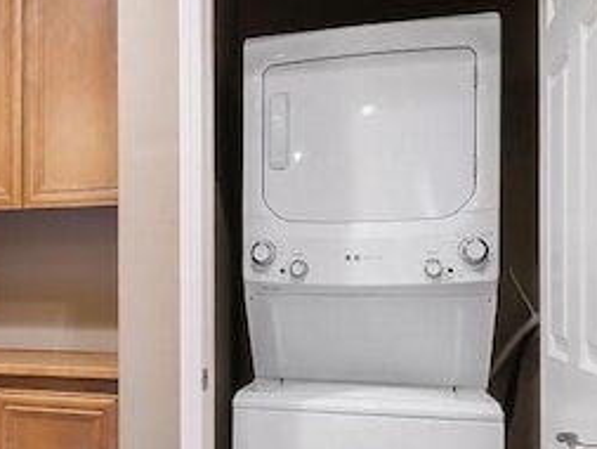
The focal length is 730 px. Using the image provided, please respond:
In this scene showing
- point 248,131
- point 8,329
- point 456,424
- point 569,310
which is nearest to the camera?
point 569,310

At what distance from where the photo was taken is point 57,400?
2.19 m

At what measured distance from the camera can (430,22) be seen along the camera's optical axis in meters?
2.32

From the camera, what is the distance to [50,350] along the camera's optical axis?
272 cm

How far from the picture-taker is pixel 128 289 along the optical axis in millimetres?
2048

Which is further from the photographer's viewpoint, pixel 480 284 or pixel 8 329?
pixel 8 329

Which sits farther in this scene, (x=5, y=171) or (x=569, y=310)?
(x=5, y=171)

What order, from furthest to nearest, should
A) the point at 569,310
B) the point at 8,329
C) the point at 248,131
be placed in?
the point at 8,329 > the point at 248,131 > the point at 569,310

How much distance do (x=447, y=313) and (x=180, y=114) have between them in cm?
101

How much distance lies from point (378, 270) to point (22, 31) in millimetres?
1484

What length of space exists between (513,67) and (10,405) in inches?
83.6

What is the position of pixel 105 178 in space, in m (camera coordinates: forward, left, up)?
(2.47, 0.67, 0.15)

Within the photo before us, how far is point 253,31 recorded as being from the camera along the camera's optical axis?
3.08 metres

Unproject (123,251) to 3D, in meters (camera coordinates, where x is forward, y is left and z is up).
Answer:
(2.06, 0.51, -0.08)

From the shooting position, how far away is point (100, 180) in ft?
8.11

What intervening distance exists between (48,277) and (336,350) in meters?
1.22

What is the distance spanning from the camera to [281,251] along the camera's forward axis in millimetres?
2296

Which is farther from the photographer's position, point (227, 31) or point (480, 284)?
point (227, 31)

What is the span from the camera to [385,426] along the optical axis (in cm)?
204

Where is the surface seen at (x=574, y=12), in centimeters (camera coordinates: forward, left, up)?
(152, -50, 38)

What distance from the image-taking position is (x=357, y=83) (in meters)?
2.32

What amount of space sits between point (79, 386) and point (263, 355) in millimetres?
610

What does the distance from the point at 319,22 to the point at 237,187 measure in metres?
0.76
